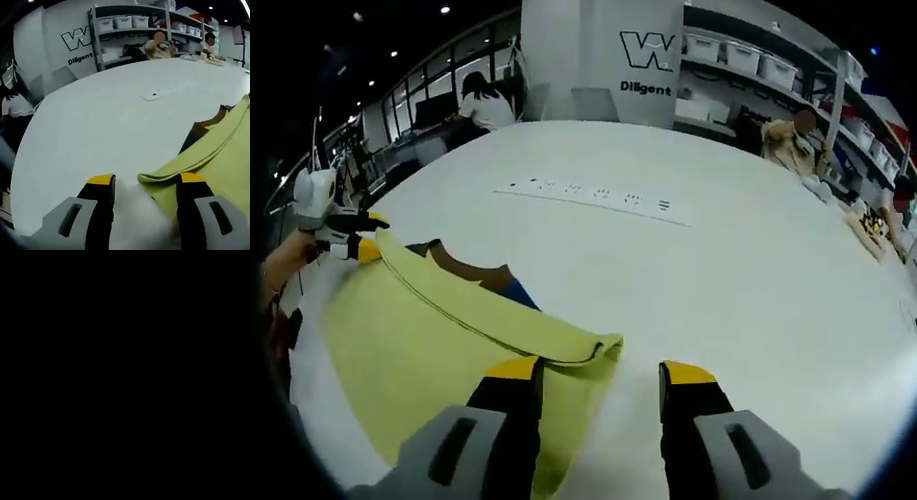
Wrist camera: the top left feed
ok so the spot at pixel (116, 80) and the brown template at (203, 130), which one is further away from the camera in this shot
The spot at pixel (116, 80).

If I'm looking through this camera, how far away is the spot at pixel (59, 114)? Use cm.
Roughly 32.6 cm.

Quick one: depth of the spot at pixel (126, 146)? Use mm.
Roughly 173 mm.

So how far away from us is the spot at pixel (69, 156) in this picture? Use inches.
Roughly 7.1 in.

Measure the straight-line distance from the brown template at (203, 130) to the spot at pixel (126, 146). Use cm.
Roughly 13.4 cm.

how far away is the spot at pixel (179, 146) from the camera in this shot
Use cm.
Roughly 15.0 cm.

